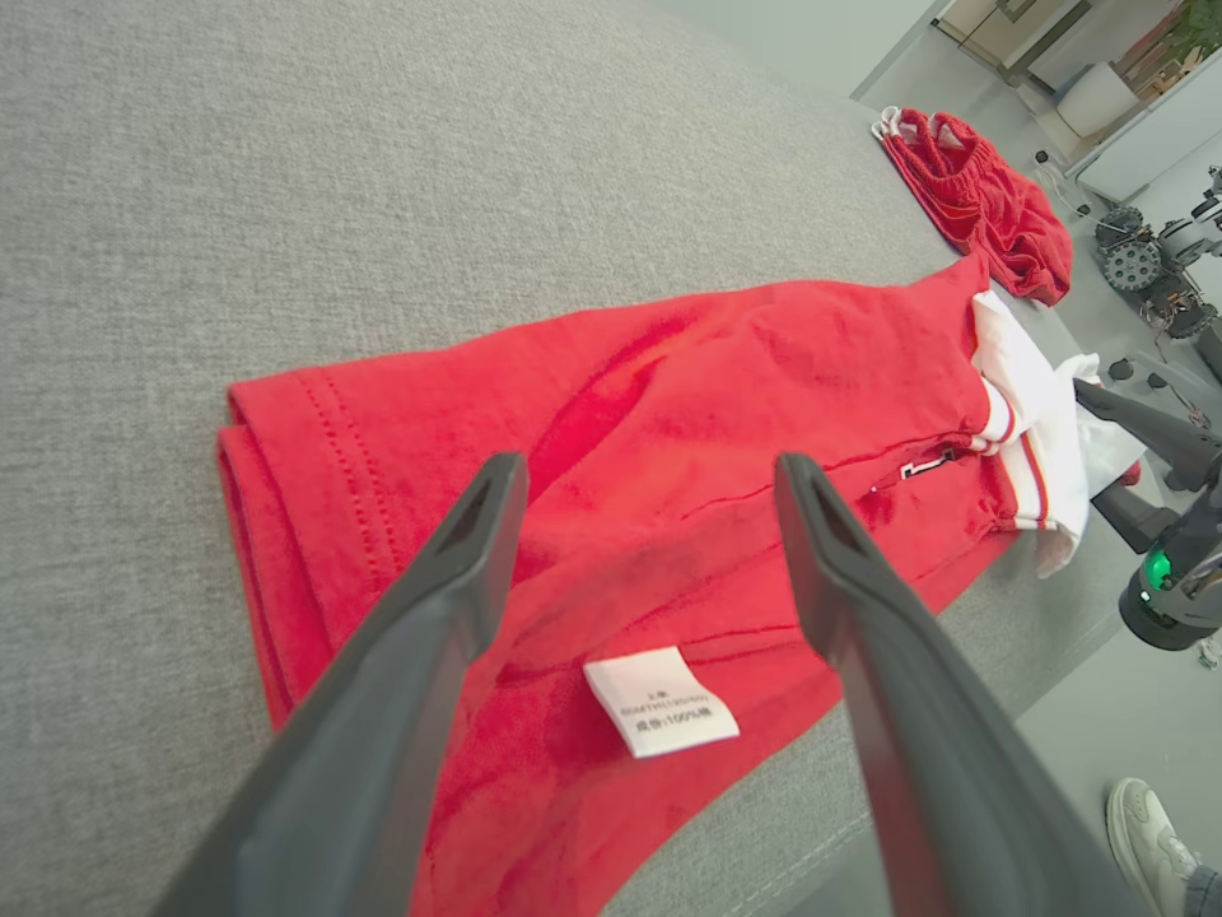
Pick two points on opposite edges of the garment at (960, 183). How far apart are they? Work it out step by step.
Physical size: about 19.7 cm
Edges: (882, 112), (1070, 283)
Apparent size = sqrt((1070 - 882)^2 + (283 - 112)^2) = 254 px
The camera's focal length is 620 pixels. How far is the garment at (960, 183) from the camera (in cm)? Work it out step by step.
Distance = focal length * physical size / apparent size = 620 * 19.7 / 254 = 48.1 cm
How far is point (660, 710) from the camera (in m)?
0.132
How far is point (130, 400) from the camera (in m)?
0.122
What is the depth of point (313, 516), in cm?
11.8
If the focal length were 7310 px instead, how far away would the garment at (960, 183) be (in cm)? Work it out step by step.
Distance = focal length * physical size / apparent size = 7310 * 19.7 / 254 = 567.0 cm
